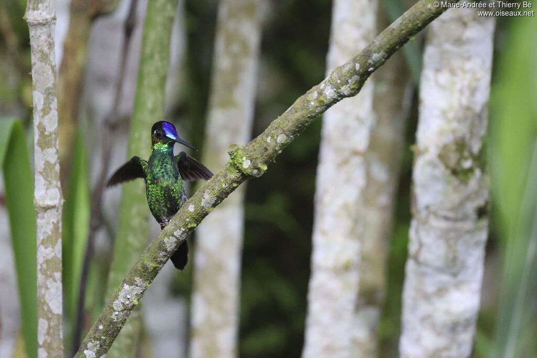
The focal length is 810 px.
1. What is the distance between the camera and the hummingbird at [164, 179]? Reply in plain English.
It's about 50.8 centimetres away.
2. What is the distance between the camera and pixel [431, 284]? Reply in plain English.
It's about 71.2 centimetres away.
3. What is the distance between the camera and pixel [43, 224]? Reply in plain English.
It's about 50.5 centimetres away.
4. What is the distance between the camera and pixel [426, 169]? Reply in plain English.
It's about 69.9 centimetres away.
